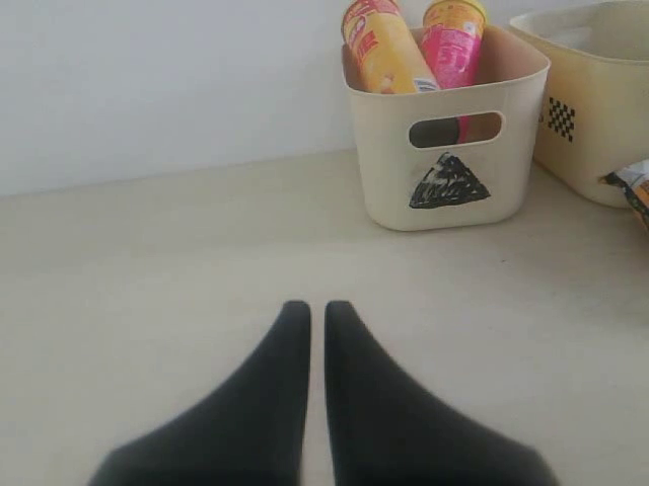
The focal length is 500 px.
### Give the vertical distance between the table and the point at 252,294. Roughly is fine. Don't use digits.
Zero millimetres

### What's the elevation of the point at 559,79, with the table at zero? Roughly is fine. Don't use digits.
One hundred fourteen millimetres

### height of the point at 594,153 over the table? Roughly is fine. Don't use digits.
Fifty-seven millimetres

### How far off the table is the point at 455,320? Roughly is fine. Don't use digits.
Zero millimetres

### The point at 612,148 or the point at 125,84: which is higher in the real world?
The point at 125,84

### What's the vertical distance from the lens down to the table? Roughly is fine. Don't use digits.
Two hundred sixty-nine millimetres

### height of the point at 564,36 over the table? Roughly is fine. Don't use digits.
One hundred eighteen millimetres

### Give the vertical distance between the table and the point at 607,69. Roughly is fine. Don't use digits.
One hundred thirty-five millimetres

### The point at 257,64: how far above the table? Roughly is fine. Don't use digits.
One hundred thirty-five millimetres

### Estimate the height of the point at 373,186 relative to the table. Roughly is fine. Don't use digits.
Fifty-two millimetres

